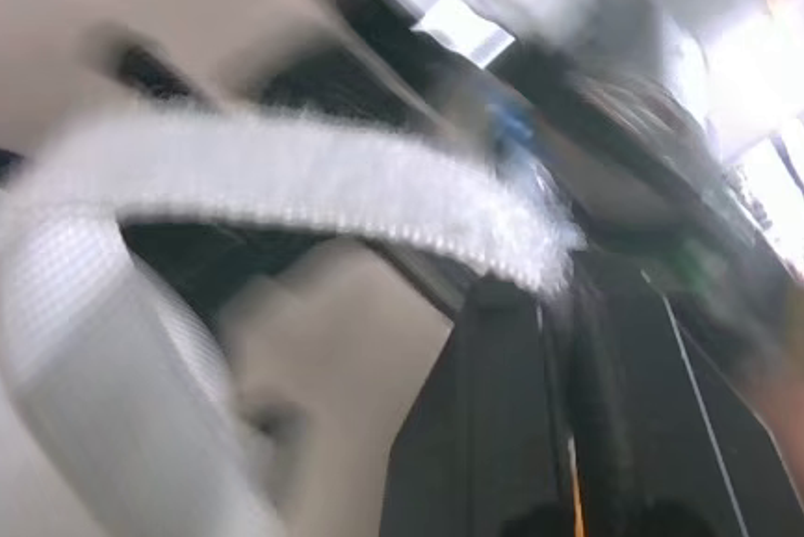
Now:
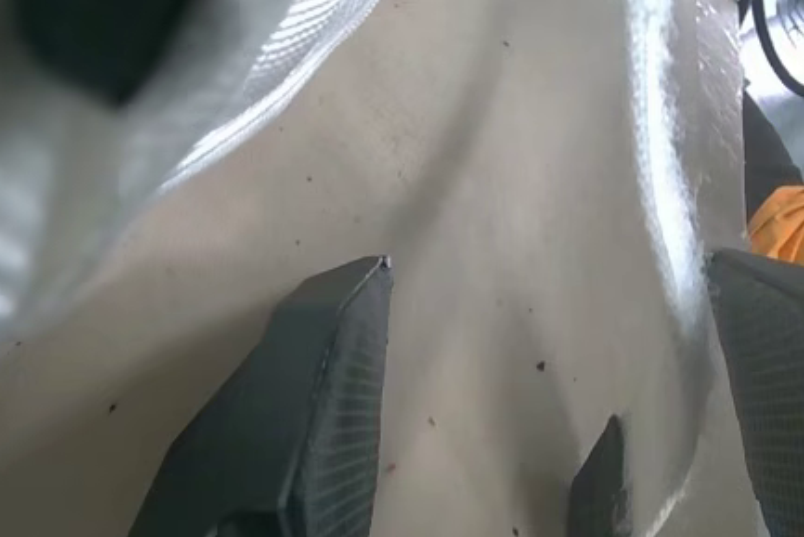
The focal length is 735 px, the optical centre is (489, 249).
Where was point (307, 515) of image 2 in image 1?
on the gripper
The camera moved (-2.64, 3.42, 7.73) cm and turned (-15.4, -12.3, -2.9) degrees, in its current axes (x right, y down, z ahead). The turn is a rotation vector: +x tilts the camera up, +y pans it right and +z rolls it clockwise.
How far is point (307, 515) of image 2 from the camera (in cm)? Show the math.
Same point in image 1: it moves with the camera, so can't triangulate
Depth: about 6.1 cm
